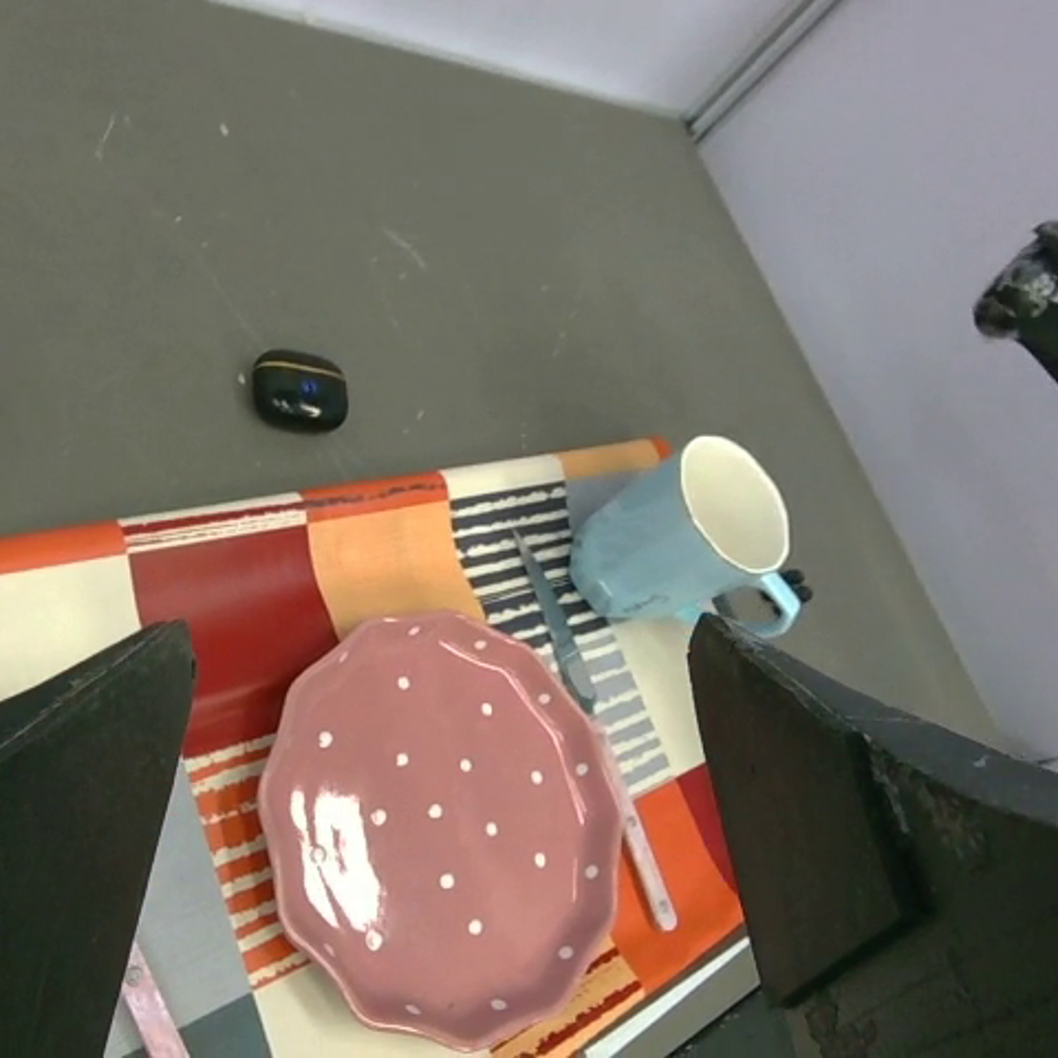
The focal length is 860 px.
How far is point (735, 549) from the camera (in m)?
0.481
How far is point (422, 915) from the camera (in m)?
0.387
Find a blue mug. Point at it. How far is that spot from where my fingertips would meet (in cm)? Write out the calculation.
Where the fingertips would meet: at (437, 641), depth ≈ 14.9 cm
Blue mug: at (697, 530), depth ≈ 43.9 cm
Ahead = object depth - fingertip depth = 43.9 - 14.9 = 29.0 cm
Right of the fingertips ≈ 13.5 cm
Down from the fingertips ≈ -1.9 cm
Distance = sqrt(ahead^2 + right^2 + down^2) = sqrt(29.0^2 + 13.5^2 + (-1.9)^2) = 32.0 cm
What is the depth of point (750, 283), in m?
0.832
